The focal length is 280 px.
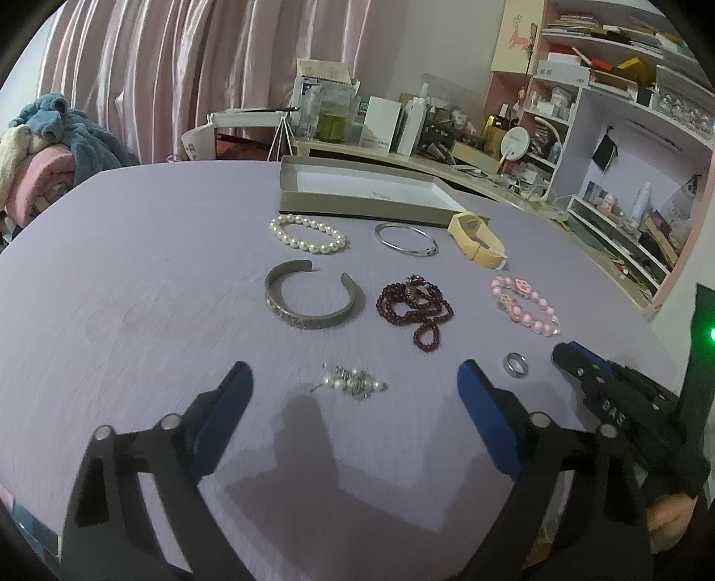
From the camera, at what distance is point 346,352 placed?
16.7 centimetres

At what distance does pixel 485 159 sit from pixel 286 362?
1.175 metres

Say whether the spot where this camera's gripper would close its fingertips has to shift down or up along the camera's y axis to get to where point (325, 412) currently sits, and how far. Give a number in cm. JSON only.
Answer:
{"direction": "down", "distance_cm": 2.8}

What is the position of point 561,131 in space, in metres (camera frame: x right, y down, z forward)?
(0.821, -0.648, 0.727)

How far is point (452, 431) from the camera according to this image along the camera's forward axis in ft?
0.444

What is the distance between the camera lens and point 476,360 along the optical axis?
0.597 ft

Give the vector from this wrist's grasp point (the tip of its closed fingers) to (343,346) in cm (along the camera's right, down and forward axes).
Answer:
(-0.8, -0.1, 4.1)

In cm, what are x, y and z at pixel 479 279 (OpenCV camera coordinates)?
(13.0, -1.4, 27.2)

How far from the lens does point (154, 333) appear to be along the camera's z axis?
14.2 centimetres

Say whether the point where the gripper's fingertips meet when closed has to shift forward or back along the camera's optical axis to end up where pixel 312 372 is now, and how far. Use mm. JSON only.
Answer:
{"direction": "forward", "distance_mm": 21}

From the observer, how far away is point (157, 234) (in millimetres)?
225

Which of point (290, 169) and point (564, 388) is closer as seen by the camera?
point (564, 388)

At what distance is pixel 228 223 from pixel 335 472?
25.3 centimetres

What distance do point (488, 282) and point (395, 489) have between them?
0.233 m

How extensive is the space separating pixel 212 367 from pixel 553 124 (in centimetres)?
130.4

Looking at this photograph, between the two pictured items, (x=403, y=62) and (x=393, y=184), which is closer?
(x=393, y=184)

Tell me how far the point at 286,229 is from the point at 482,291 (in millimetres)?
210

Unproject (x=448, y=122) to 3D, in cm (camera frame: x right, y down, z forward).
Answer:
(41.1, -75.8, 100.9)

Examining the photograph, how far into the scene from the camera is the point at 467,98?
1.019 metres

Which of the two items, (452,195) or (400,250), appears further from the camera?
(452,195)

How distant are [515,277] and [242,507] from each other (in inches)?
13.53

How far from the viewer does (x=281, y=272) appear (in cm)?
21.2

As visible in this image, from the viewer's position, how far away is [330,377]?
0.150 meters

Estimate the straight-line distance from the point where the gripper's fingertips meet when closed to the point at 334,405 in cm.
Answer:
2.9

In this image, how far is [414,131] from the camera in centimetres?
83.8

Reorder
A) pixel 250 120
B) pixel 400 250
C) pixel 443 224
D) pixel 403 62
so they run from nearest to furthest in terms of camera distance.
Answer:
1. pixel 400 250
2. pixel 443 224
3. pixel 250 120
4. pixel 403 62

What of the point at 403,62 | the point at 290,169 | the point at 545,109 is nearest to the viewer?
the point at 290,169
